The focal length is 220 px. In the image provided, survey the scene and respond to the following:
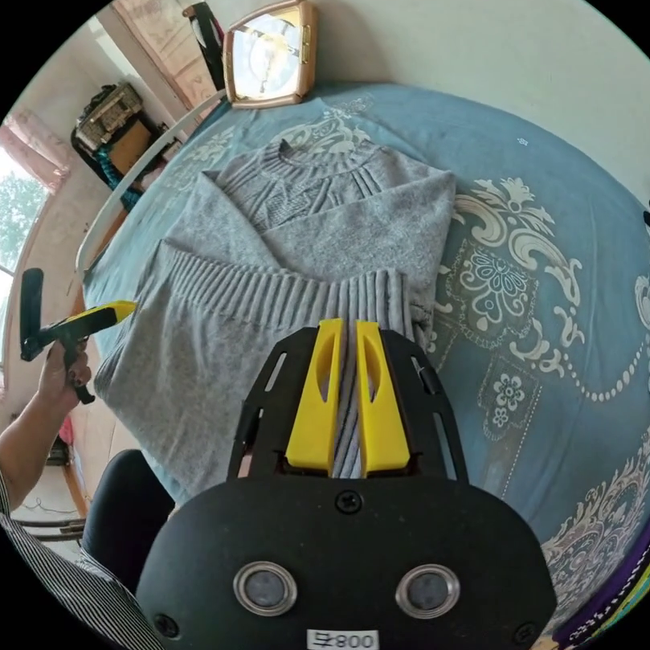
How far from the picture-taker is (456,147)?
255 millimetres

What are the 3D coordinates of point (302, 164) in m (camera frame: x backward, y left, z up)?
(-0.324, 0.044, 0.268)

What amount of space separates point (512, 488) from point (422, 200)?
0.332 metres

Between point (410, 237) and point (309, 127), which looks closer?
point (410, 237)

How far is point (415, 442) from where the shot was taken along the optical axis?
6.0 centimetres

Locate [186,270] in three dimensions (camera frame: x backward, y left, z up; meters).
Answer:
(-0.294, 0.205, 0.079)

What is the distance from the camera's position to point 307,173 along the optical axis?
0.308 metres

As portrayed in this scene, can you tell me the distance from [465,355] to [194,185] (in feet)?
2.074

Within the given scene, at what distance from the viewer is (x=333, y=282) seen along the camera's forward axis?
23.1 centimetres

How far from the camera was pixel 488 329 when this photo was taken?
0.191 m

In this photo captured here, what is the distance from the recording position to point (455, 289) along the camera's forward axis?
0.212m

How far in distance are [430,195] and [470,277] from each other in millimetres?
106

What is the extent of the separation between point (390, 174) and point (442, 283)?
167 mm

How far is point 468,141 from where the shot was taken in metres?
0.253

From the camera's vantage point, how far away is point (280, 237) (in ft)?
0.907

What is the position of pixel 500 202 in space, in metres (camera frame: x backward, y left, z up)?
(-0.216, -0.229, 0.168)

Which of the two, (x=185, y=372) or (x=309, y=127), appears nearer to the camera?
(x=185, y=372)

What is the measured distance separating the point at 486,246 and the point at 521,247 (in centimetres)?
5.0

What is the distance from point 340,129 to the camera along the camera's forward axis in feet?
1.112

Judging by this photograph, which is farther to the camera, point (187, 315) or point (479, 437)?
point (187, 315)

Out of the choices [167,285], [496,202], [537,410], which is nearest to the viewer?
[537,410]

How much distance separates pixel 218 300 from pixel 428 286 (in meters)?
0.236

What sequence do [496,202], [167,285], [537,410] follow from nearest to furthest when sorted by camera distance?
[537,410] → [496,202] → [167,285]
